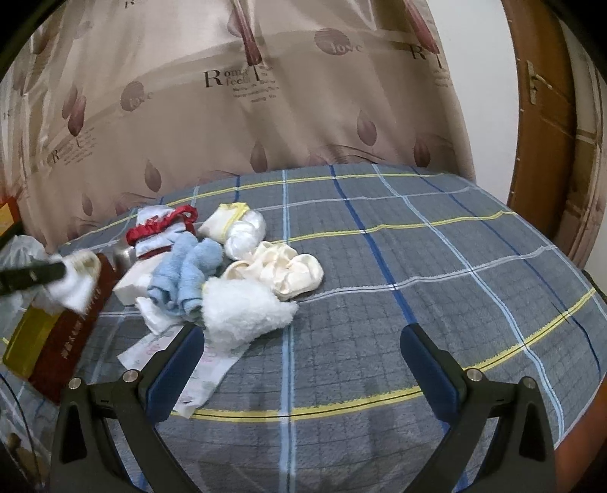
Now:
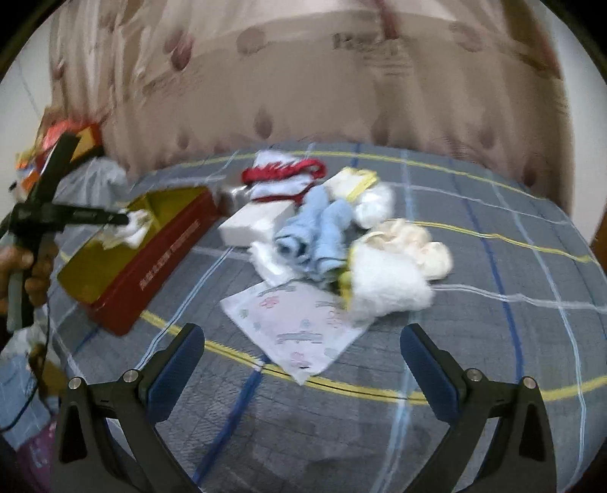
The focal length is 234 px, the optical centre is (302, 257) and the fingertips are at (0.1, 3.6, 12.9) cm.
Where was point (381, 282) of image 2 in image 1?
[229, 311]
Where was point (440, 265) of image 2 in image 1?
[308, 277]
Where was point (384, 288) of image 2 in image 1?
[234, 316]
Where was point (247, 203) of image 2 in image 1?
[136, 261]
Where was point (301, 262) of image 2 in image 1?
[171, 308]
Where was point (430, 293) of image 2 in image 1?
[288, 308]
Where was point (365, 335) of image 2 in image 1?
[239, 363]
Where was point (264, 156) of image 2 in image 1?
[143, 214]
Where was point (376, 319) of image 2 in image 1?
[249, 345]
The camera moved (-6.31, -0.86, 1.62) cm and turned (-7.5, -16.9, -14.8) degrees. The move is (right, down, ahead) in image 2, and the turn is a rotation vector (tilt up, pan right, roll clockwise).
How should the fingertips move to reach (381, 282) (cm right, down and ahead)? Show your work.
In image 1: (229, 311)
Lens distortion: too large to triangulate
Estimated depth ~ 15.1 cm
Right of the camera ~ 5.4 cm
Down from the camera ~ 1.7 cm
From the fingertips = (right, down, depth) - fingertips = (5.4, 1.7, 15.1) - (0.1, 3.6, 12.9) = (5.3, -1.9, 2.2) cm
Would the fingertips close on that exact spot? no
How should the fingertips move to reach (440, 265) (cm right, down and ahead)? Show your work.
In image 1: (308, 277)
Lens distortion: too large to triangulate
Estimated depth ~ 18.7 cm
Right of the camera ~ 12.6 cm
Down from the camera ~ 0.7 cm
From the fingertips = (right, down, depth) - fingertips = (12.6, 0.7, 18.7) - (0.1, 3.6, 12.9) = (12.5, -2.9, 5.8) cm
Would the fingertips close on that exact spot? no
